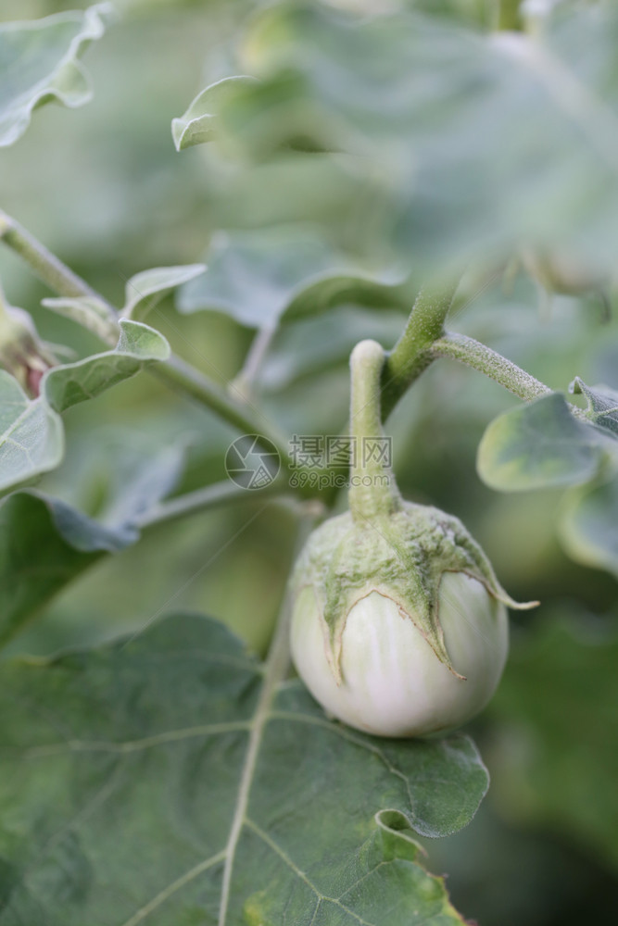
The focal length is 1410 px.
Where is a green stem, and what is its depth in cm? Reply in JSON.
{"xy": [369, 437], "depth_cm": 30.0}
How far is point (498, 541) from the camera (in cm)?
49.6
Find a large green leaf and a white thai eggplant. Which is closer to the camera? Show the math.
Large green leaf: at (283, 278), depth ≈ 43.1 cm
White thai eggplant: at (397, 603), depth ≈ 28.8 cm
Depths: 28.8 < 43.1
Closer to the camera: white thai eggplant
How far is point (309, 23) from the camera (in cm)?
24.1
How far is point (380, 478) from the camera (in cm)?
30.0
